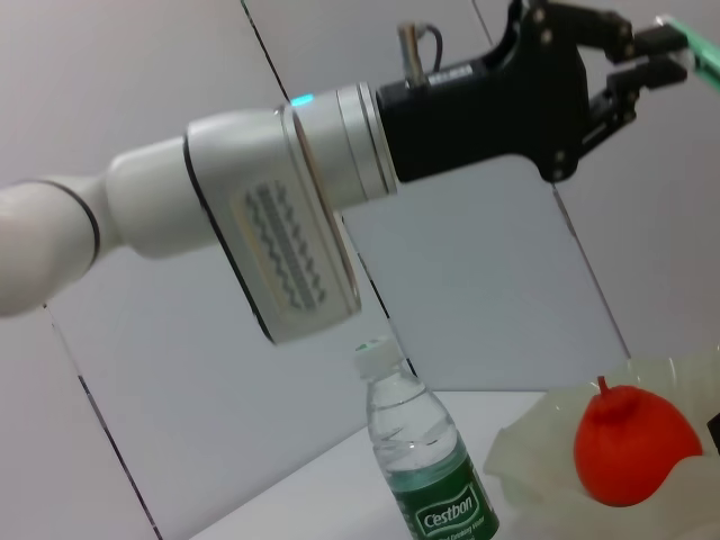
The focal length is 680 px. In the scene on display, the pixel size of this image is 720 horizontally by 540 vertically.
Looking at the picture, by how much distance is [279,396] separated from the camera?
0.924 m

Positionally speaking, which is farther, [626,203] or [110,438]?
[110,438]

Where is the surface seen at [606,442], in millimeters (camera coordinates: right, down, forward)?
(167, 119, 478)

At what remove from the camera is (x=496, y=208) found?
0.725 meters

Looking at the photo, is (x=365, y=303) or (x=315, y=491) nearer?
(x=315, y=491)

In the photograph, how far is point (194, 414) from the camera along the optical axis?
2.861 feet

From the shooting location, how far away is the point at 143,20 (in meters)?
0.889

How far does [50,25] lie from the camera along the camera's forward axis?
838 millimetres

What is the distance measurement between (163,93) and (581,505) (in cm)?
72.6

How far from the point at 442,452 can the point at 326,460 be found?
46.8 centimetres

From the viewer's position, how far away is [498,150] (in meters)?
0.362

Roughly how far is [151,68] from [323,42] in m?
0.229

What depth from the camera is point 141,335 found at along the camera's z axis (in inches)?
33.62

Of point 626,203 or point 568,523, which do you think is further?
point 626,203

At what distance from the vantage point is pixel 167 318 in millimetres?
869

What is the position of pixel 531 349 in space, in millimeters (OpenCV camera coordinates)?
(186, 88, 776)

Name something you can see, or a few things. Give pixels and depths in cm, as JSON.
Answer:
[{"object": "fruit plate", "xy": [529, 451], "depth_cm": 53.6}, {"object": "bottle", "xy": [433, 474], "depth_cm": 45.0}]

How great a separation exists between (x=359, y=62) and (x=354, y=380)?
1.434 feet
